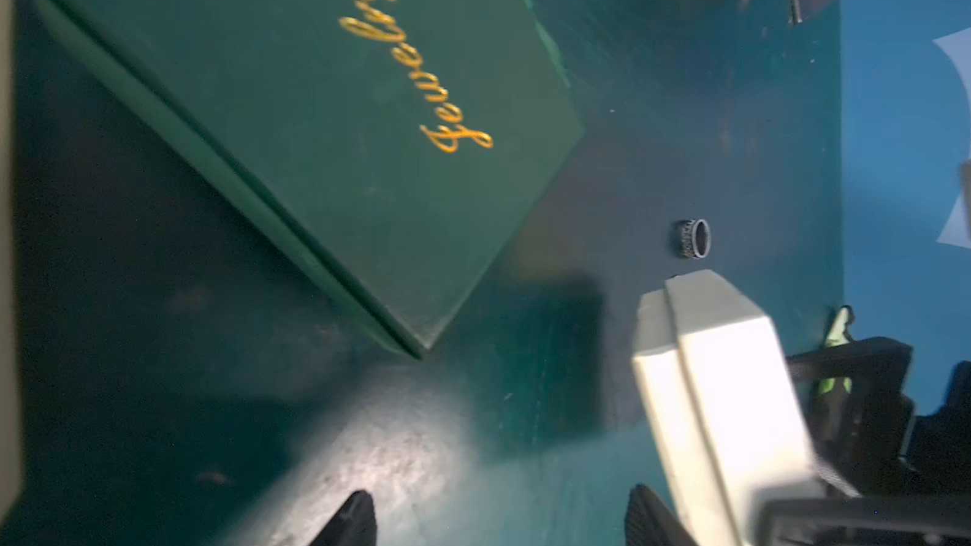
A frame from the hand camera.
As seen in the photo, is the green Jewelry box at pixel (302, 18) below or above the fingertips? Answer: In the photo, the green Jewelry box at pixel (302, 18) is above the fingertips.
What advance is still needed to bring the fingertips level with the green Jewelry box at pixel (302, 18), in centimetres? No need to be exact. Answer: Roughly 2 cm.
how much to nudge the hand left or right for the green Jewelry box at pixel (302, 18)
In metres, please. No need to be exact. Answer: I'd say 0.04 m to the left.
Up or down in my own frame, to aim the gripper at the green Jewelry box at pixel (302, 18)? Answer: The gripper should go up.
